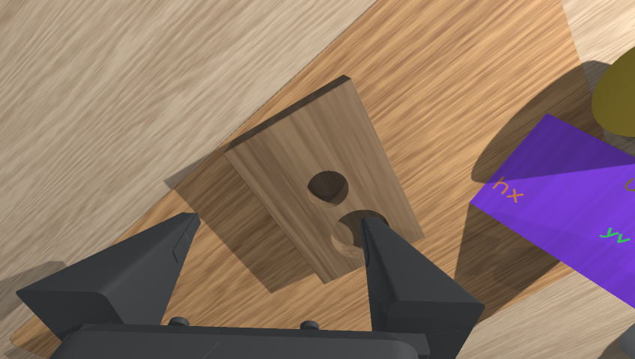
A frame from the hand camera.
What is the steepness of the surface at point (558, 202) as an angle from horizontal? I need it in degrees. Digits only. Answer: 33
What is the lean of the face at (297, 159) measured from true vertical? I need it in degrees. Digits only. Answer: 90
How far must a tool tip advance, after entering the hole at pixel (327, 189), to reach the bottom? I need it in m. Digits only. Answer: 0.016
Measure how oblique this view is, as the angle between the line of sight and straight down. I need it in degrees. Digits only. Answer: 26
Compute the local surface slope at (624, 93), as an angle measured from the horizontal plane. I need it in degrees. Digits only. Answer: 90
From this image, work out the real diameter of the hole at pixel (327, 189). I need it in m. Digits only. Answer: 0.026
